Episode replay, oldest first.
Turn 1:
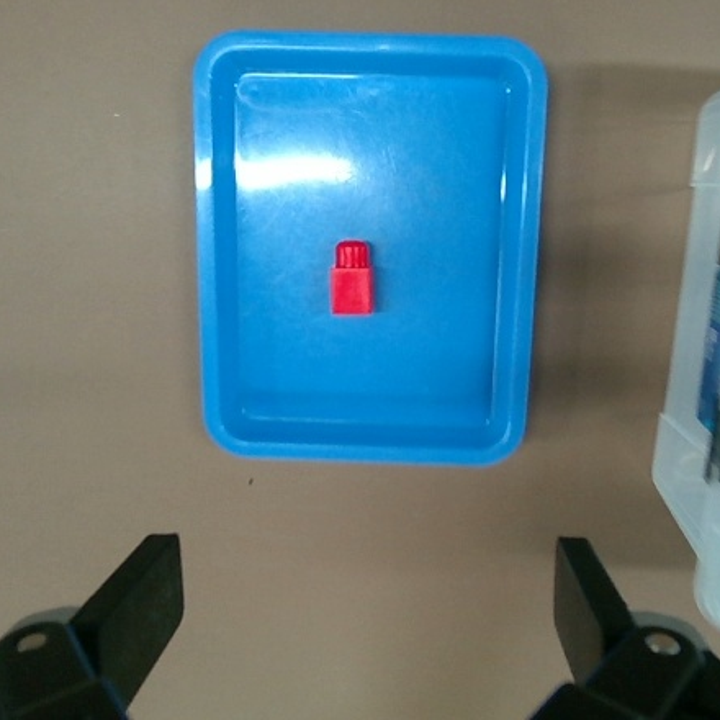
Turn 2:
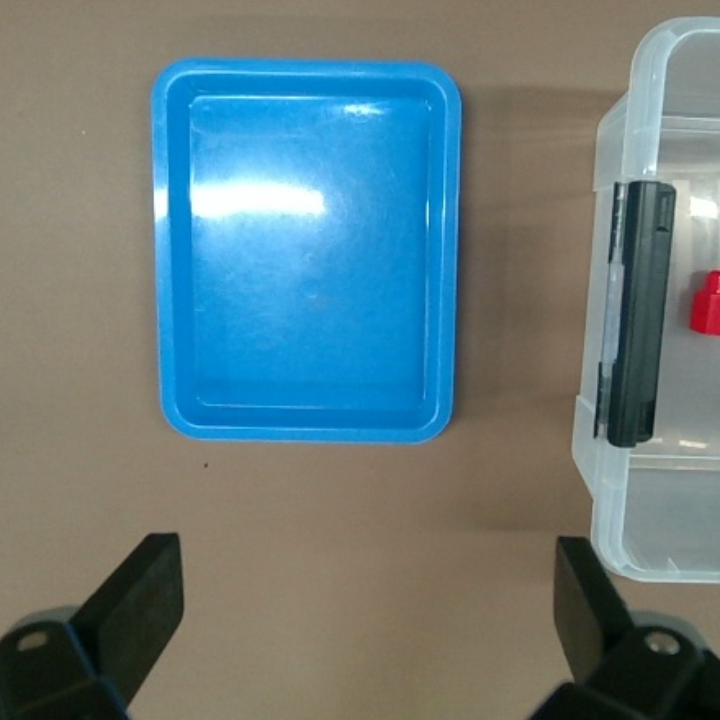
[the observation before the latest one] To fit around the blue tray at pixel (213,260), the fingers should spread 265 mm.
